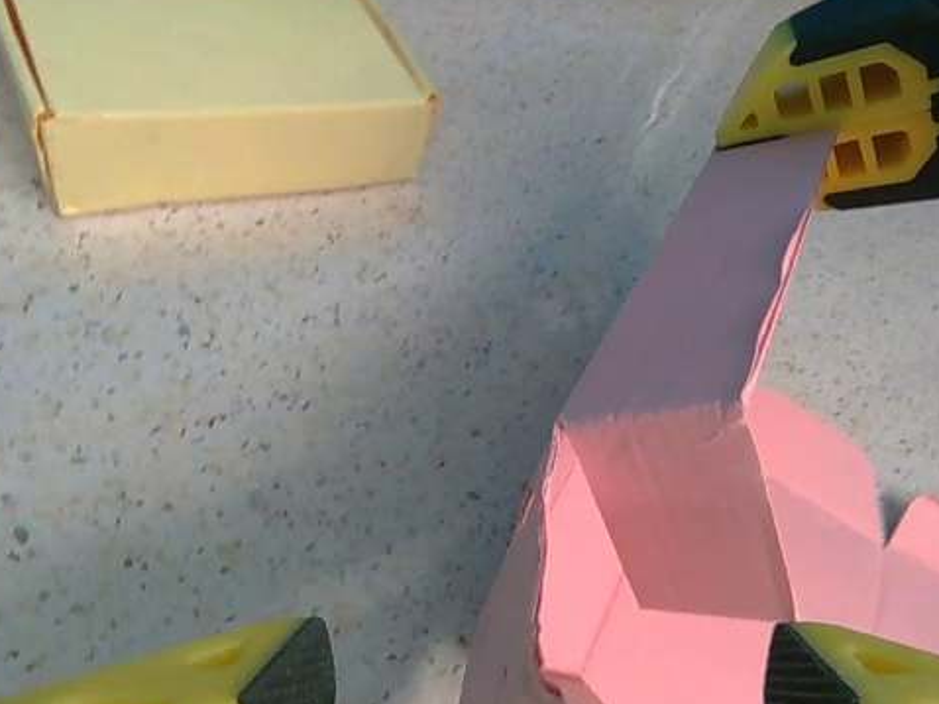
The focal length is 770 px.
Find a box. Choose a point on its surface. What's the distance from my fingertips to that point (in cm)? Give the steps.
Where the fingertips would meet: pixel (548, 661), depth ~ 9.3 cm
Box: pixel (177, 77), depth ~ 28.0 cm
Forward = object depth - fingertip depth = 28.0 - 9.3 = 18.7 cm
Right of the fingertips ~ -13.4 cm
Down from the fingertips ~ -14.6 cm
Straight-line distance = sqrt(forward**2 + right**2 + down**2) = sqrt(18.7**2 + (-13.4)**2 + (-14.6)**2) = 27.2 cm
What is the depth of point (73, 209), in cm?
27.7
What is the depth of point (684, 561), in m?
0.147
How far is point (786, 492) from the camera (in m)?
0.323
